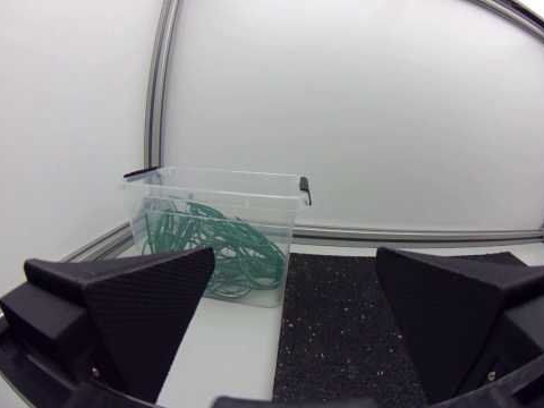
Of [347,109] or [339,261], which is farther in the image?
[347,109]

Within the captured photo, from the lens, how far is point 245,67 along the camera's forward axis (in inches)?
22.20

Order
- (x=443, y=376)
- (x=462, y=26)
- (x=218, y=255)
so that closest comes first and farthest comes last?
(x=443, y=376), (x=218, y=255), (x=462, y=26)

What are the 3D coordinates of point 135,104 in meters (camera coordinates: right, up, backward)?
(-0.333, 0.228, -0.522)

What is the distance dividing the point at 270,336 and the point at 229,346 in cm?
5.5

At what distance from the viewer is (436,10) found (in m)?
0.45

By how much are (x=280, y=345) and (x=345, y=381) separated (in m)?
0.09

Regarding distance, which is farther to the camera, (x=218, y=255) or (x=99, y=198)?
(x=99, y=198)

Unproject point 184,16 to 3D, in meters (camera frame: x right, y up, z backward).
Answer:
(-0.256, 0.504, -0.538)

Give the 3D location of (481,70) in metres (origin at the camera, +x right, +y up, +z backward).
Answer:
(0.592, 0.372, -0.476)

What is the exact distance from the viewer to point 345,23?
19.79 inches

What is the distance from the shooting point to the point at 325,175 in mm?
613

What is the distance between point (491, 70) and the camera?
0.47 meters

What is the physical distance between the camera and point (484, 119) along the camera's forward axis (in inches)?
20.26

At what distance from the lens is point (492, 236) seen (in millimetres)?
553

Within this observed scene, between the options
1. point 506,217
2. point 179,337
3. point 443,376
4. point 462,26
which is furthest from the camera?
point 506,217

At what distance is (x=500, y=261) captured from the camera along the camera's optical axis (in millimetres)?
432

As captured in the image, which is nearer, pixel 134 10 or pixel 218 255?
pixel 218 255

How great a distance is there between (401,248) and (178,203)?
20.42 inches

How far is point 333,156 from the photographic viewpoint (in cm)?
59.9

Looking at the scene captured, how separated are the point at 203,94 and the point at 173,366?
58.5cm

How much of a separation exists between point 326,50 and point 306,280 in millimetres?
517

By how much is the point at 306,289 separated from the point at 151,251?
251 mm
